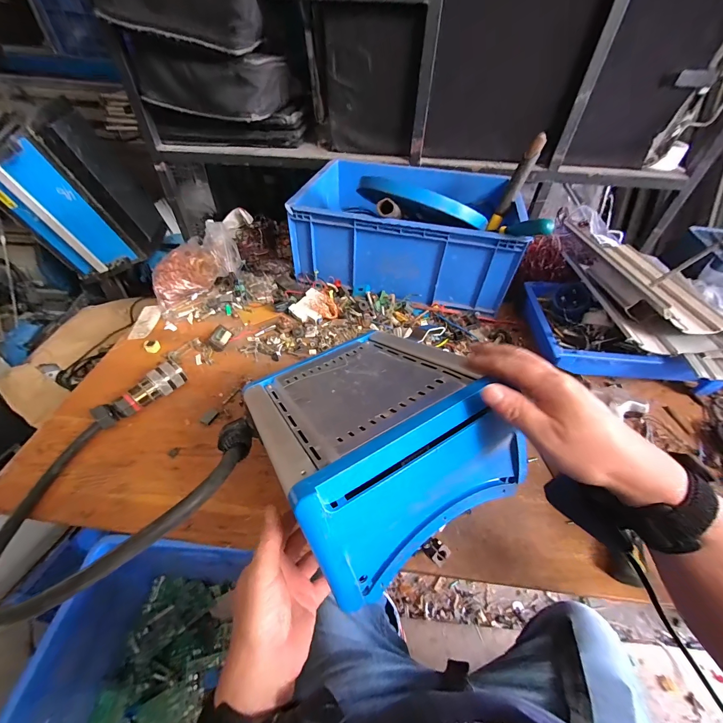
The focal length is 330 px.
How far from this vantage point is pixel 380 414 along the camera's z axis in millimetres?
296

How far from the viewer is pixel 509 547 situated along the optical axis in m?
0.416

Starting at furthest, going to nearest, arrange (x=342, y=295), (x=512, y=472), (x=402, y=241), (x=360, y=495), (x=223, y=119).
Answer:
(x=223, y=119) → (x=342, y=295) → (x=402, y=241) → (x=512, y=472) → (x=360, y=495)

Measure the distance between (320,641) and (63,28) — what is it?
2.646 metres

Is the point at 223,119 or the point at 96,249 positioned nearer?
the point at 223,119

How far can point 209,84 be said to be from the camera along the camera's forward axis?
2.495 feet

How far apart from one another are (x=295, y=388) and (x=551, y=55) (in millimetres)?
942

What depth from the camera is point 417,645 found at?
0.825 m

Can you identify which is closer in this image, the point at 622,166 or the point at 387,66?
the point at 387,66

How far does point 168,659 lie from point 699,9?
1.780m

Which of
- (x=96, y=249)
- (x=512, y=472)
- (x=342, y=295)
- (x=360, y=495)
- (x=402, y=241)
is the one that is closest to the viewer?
(x=360, y=495)

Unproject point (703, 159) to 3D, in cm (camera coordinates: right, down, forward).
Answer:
(84.0, -49.7, 80.1)

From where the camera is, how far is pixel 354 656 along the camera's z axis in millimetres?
464

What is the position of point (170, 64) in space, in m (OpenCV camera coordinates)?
(-0.427, -0.665, 0.731)

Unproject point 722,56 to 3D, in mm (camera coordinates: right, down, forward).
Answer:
(748, -633, 676)

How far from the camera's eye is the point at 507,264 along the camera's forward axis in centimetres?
62.0

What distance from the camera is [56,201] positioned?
0.916 meters

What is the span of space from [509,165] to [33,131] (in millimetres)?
1207

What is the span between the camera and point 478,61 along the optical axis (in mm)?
839

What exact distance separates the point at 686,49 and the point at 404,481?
1.076 meters

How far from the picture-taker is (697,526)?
0.205m

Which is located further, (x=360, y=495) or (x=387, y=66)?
(x=387, y=66)

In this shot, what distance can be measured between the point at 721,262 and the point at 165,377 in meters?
1.069
